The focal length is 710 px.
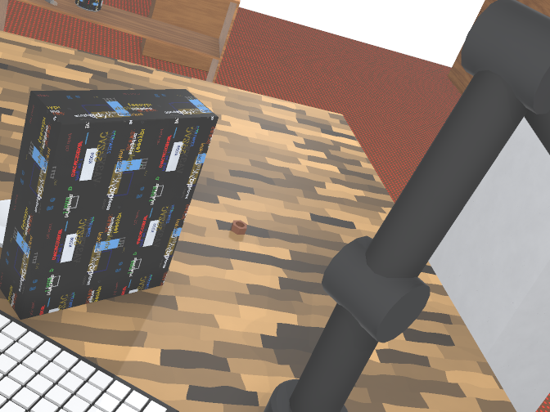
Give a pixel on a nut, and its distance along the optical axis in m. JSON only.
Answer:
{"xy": [239, 227], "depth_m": 0.947}

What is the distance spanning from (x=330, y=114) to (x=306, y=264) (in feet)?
1.866

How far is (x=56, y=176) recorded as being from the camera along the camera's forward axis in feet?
2.013

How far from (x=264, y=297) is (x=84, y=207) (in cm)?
28.0

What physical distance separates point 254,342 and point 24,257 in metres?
0.262

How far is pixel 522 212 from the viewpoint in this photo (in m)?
1.578

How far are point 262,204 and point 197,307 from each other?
28.0cm

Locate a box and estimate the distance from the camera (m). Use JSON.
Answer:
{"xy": [100, 194], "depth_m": 0.660}

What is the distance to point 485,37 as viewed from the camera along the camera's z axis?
0.513 m

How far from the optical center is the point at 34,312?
27.40 inches

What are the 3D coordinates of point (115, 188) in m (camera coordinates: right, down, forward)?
(-0.150, -0.017, 0.668)

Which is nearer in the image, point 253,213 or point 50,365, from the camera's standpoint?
point 50,365

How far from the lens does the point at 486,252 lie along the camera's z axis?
5.484 ft

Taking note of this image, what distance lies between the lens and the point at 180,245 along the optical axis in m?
0.885

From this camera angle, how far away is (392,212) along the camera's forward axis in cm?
57.2

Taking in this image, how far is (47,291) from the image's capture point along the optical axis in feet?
2.262

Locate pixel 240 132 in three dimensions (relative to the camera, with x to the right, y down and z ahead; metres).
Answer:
(-0.060, -0.128, 1.228)
